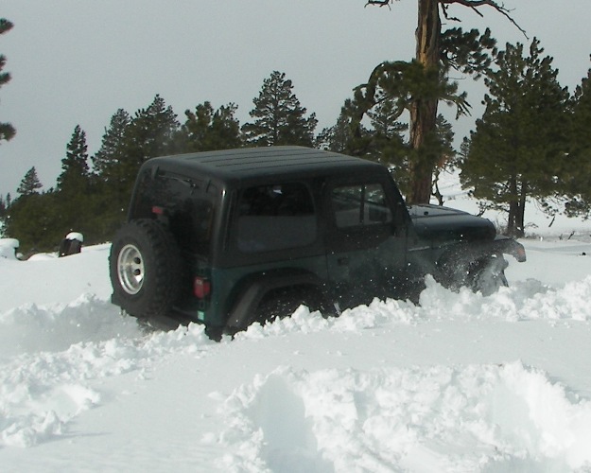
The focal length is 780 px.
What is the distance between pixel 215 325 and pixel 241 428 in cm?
235

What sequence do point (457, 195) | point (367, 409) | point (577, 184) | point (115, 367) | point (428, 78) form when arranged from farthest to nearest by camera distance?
point (457, 195)
point (577, 184)
point (428, 78)
point (115, 367)
point (367, 409)

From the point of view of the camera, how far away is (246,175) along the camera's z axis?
631 centimetres

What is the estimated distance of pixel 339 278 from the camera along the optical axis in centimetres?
682

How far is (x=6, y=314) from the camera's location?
7.17 metres

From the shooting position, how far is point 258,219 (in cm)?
639

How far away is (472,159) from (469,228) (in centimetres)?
2369

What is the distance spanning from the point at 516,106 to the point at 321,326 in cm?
2591

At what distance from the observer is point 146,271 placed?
20.7 feet

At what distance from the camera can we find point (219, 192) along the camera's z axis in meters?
6.21

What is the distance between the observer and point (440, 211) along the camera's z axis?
826cm

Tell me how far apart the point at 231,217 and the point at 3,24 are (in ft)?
98.6

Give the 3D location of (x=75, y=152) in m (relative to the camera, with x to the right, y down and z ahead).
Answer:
(-18.27, -6.94, 65.06)

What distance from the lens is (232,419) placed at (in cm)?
412

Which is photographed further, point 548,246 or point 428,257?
point 548,246

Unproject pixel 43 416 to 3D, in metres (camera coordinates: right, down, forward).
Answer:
(-1.37, 0.97, 4.25)

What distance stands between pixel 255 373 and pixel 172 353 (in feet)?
3.10

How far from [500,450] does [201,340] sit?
2.81 meters

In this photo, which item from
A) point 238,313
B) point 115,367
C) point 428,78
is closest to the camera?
point 115,367

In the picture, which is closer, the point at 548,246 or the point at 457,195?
the point at 548,246

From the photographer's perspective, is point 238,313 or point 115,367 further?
point 238,313

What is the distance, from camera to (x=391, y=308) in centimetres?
630

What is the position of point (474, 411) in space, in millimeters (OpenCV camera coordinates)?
(935, 918, 4105)
